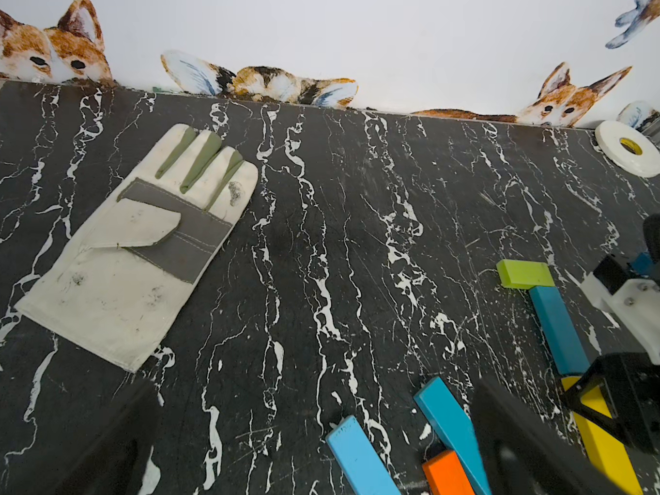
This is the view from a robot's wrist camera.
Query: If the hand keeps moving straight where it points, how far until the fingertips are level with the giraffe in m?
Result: about 0.204 meters
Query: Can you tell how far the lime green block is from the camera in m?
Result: about 0.394 meters
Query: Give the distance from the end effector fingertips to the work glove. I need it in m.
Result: about 0.293 meters
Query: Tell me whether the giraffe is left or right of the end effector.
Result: right
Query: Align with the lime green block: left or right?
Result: right
